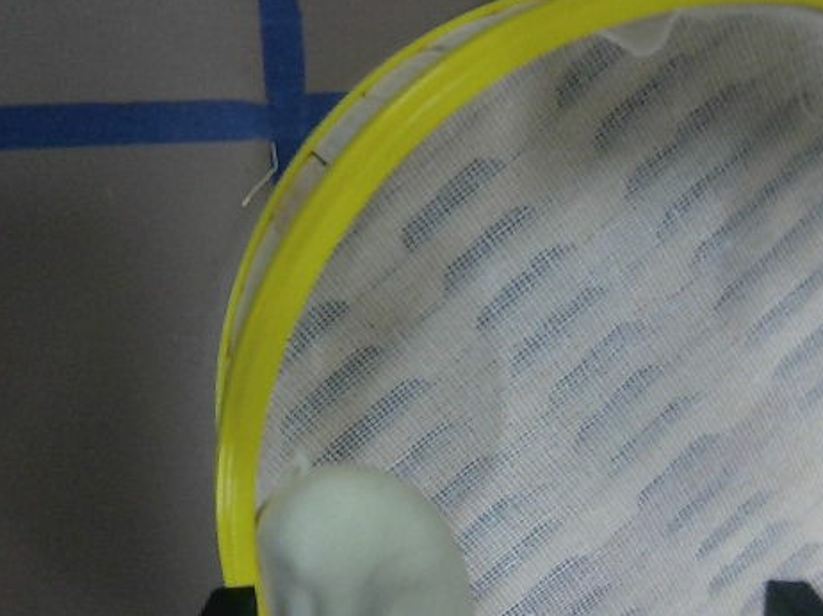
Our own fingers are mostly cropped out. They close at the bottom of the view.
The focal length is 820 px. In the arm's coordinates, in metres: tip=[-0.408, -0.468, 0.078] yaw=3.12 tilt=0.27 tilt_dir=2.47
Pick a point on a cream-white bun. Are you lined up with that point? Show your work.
Cream-white bun: pixel (367, 607)
Where the gripper would land: (442, 472)
Error right in the picture ≈ -0.025 m
Error up in the picture ≈ -0.008 m
Picture right, in the arm's axes = (cos(yaw), sin(yaw)) = (cos(3.12), sin(3.12)) = (-1.000, 0.022)
Picture up, in the arm's axes = (-sin(yaw), cos(yaw)) = (-0.022, -1.000)
Move = error right × picture right + error up × picture up = -0.025 × (-1.000, 0.022) + (-0.008) × (-0.022, -1.000) = (0.025, 0.007) m
Target = tip + move = (-0.408, -0.468) + (0.025, 0.007) = (-0.383, -0.461) m
Length of the move = √(0.025² + 0.007²) = 0.026 m
Lined up (within 0.02 m)? 0.026 ≥ 0.02, so no
